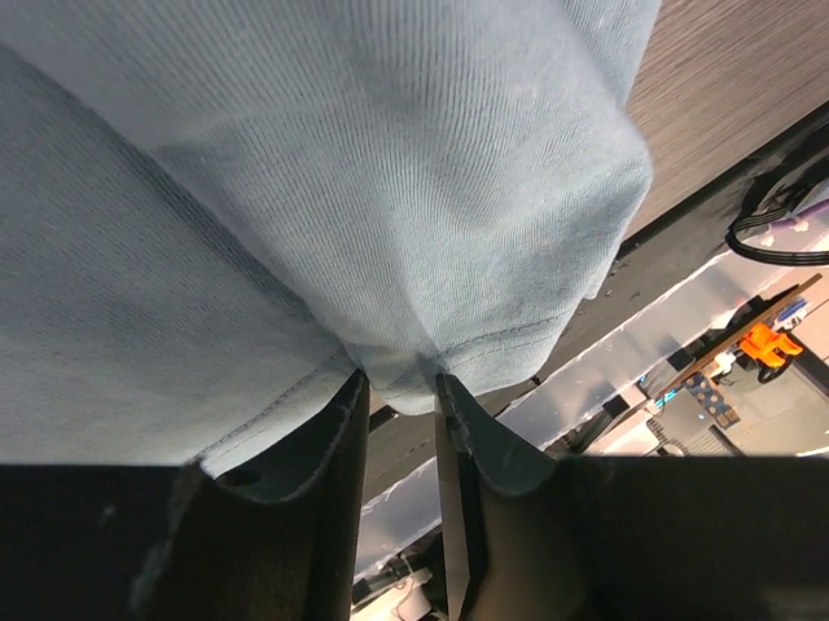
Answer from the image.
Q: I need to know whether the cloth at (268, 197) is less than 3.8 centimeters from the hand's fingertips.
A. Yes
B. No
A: B. No
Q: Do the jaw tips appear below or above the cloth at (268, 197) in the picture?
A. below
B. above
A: A. below
